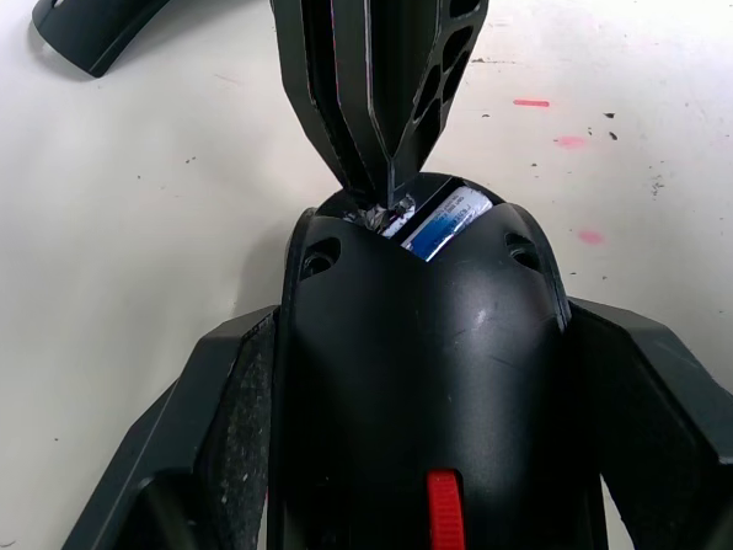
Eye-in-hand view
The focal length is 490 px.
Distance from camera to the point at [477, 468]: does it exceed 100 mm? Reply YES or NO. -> NO
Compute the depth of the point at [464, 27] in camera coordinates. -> The scene depth at the point at [464, 27] is 74 mm.
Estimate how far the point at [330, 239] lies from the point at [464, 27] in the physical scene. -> A straight line from the point at [464, 27] to the point at [330, 239] would be 45 mm long.
